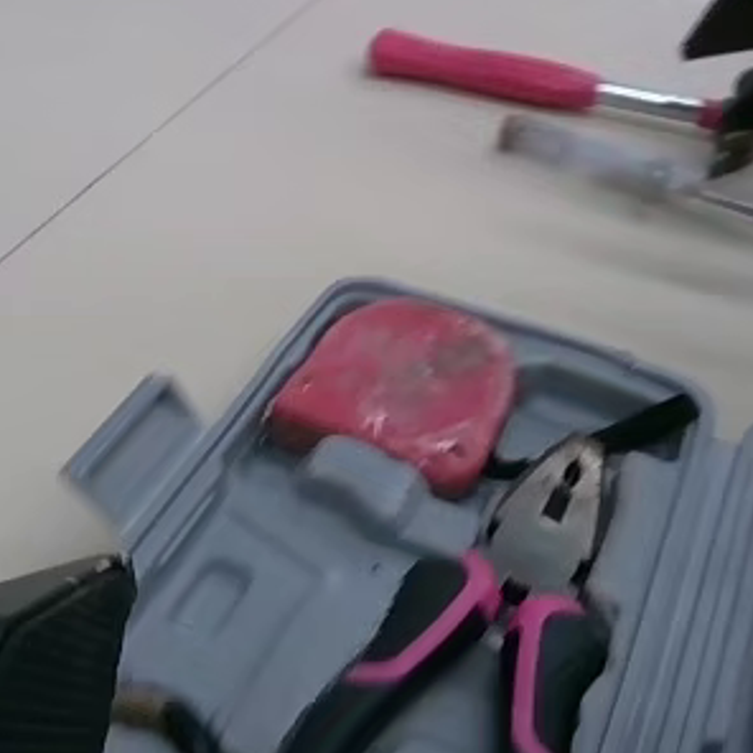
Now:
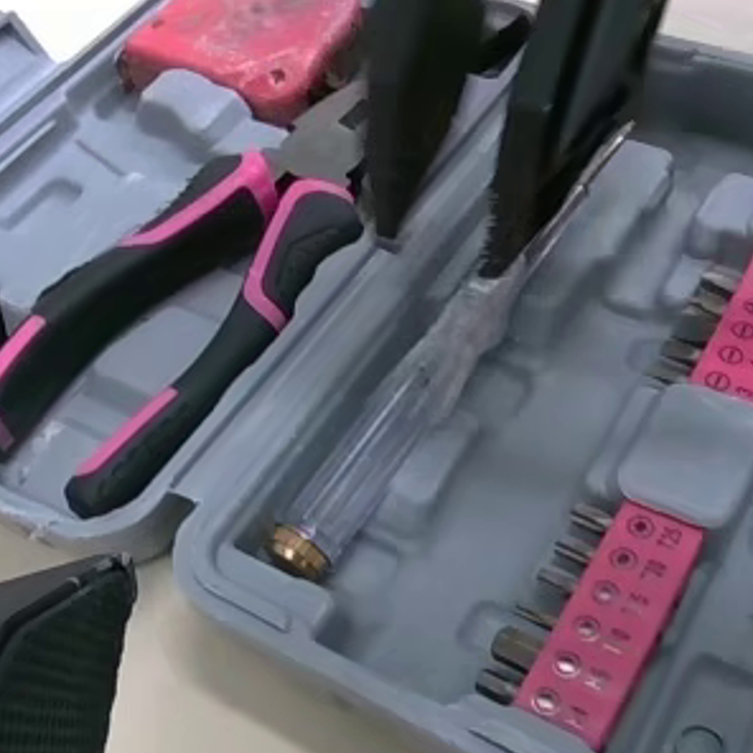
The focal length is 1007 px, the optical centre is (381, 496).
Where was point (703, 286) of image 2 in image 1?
out of view
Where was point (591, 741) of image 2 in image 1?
out of view
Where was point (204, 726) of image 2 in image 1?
out of view
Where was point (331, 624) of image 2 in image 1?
out of view
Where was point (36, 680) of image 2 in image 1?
on the gripper
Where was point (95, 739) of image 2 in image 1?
on the gripper
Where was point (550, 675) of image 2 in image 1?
out of view
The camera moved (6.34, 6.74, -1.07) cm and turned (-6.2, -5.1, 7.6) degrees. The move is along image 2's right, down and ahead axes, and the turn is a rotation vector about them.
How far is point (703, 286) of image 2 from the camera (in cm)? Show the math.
In image 1: out of view, so can't triangulate
Depth ≈ 21.9 cm
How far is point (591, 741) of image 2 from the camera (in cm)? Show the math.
In image 1: out of view, so can't triangulate
Depth ≈ 16.0 cm
